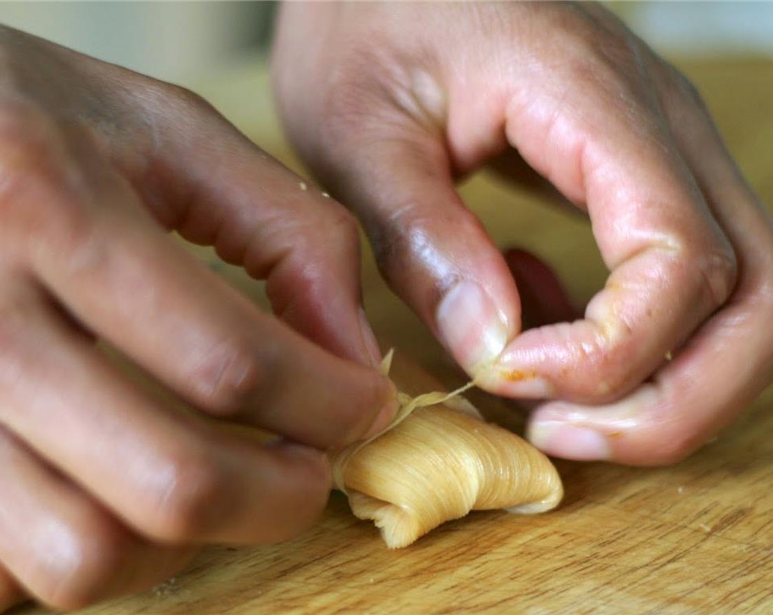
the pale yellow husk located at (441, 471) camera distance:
12 inches
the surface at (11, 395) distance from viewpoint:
10 inches
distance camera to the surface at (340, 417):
11 inches
